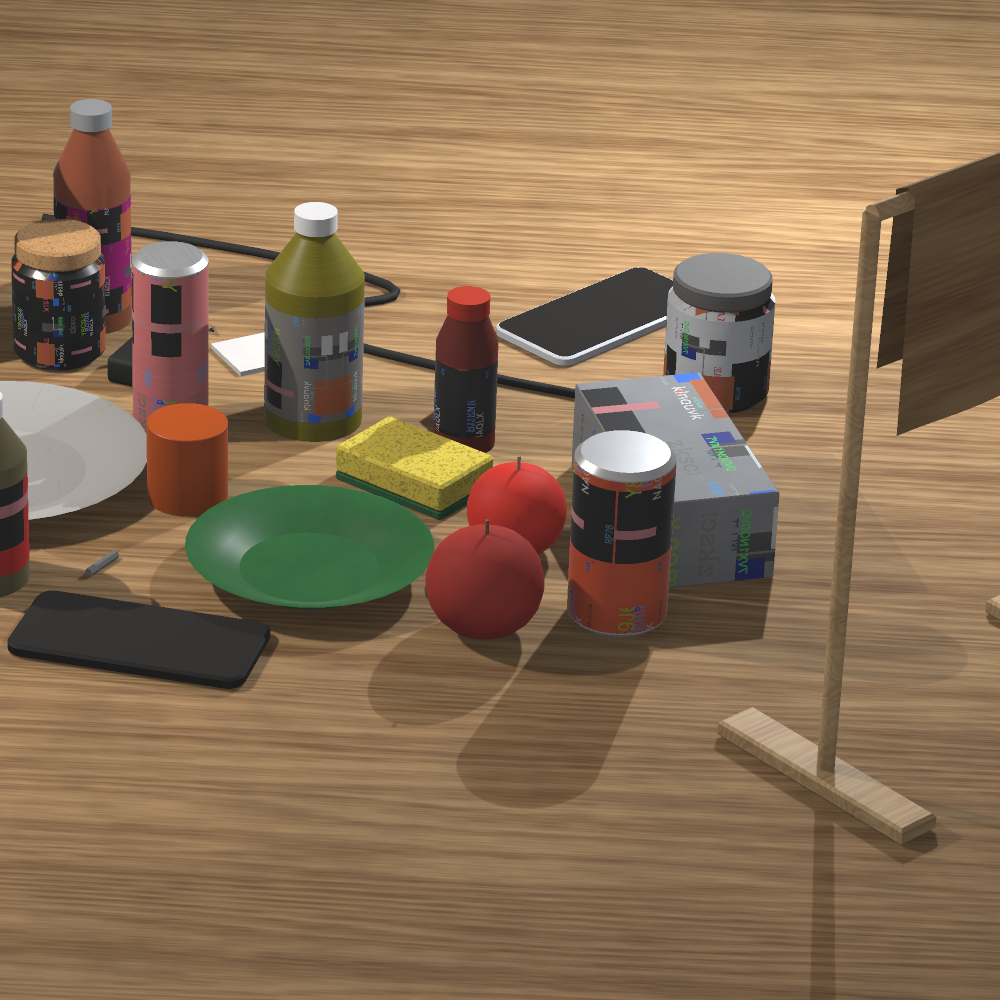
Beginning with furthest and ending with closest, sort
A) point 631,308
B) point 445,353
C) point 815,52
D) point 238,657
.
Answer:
point 815,52, point 631,308, point 445,353, point 238,657

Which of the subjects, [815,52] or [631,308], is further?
[815,52]

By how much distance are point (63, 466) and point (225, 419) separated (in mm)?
129

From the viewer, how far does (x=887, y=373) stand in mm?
3098

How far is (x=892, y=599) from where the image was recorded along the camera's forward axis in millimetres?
2807

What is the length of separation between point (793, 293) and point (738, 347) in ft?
0.724

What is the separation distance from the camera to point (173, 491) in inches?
112.80

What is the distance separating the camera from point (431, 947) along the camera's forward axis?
243.7 centimetres

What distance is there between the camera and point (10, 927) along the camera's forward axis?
244.0 cm

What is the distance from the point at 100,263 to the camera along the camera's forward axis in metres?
3.039

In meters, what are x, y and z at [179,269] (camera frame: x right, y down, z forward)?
(-0.221, -0.159, 2.905)

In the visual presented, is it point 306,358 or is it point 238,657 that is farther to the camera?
point 306,358

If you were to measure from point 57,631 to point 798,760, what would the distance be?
488 millimetres

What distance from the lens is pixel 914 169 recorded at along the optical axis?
11.222 ft

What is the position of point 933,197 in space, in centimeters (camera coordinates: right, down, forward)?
(25.1, -17.5, 244.0)

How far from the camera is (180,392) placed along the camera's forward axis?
9.667 feet

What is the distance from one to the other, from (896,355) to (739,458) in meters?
0.344
